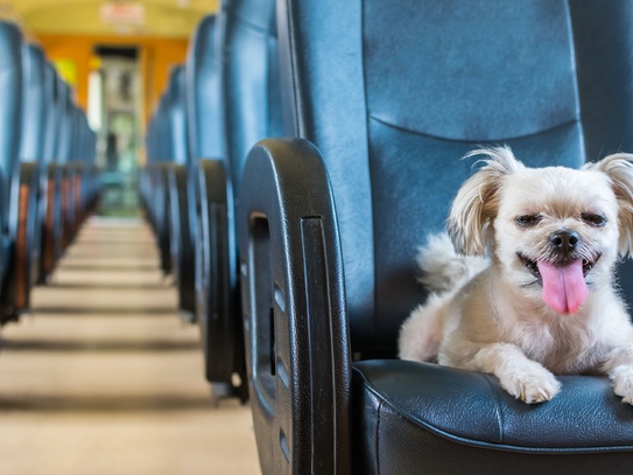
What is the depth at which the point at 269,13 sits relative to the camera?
210 cm

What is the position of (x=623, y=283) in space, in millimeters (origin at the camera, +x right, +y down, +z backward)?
(509, 75, -1447)

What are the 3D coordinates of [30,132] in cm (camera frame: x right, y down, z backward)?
(-141, -52, -431)

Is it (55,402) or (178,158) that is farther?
(178,158)

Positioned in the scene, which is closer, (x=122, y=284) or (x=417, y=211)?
(x=417, y=211)

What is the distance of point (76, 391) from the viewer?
256 centimetres

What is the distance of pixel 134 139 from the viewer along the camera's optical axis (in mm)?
18084

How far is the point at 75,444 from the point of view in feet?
6.78

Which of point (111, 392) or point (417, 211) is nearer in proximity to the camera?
point (417, 211)

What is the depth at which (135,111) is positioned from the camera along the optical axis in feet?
59.4

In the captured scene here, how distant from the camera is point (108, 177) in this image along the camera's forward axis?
17.2 m

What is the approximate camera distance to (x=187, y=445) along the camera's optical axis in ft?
6.81

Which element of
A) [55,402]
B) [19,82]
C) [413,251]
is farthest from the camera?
[19,82]

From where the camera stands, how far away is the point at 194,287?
2.92 m

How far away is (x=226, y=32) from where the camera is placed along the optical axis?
6.80 ft

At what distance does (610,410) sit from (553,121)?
0.71 metres

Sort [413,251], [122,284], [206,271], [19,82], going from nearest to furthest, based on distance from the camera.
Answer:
[413,251], [206,271], [19,82], [122,284]

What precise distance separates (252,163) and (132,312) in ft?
9.71

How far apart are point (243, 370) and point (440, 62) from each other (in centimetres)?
93

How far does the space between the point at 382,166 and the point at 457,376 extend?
1.79 ft

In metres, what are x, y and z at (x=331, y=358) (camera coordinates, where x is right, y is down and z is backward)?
(0.02, 0.14, -1.00)

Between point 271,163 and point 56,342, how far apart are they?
8.00 ft
